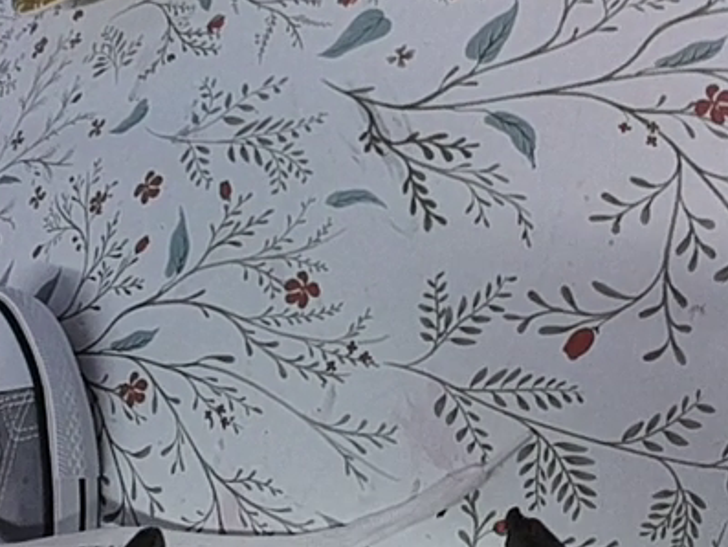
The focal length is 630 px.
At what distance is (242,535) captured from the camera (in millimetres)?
210

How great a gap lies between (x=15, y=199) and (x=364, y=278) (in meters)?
0.239

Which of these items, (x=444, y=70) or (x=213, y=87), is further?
(x=213, y=87)

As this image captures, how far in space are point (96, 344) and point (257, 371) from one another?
9.1 cm

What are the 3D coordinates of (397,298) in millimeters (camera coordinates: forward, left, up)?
(213, -11, -8)

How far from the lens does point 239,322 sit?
0.237 metres

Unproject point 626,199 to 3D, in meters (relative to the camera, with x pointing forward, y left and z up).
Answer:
(0.189, -0.085, 0.023)

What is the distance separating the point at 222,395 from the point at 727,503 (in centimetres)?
17.7

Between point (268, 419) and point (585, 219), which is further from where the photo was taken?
point (268, 419)

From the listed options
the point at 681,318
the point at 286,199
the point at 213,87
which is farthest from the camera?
the point at 213,87

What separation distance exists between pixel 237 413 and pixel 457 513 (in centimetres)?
9.0

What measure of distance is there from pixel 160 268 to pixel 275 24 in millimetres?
127

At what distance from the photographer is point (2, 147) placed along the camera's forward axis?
357 mm

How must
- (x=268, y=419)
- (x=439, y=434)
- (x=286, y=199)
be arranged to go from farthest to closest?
(x=286, y=199) → (x=268, y=419) → (x=439, y=434)

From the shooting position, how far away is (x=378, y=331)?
0.212m

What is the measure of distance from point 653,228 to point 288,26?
0.611ft

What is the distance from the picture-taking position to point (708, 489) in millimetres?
154

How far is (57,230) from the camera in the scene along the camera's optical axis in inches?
11.92

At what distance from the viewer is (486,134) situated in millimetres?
216

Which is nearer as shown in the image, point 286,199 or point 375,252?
point 375,252

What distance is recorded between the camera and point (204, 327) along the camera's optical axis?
0.243m

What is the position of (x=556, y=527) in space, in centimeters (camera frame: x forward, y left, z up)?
(17.0, -5.7, -7.5)

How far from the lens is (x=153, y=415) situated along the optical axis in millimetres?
241
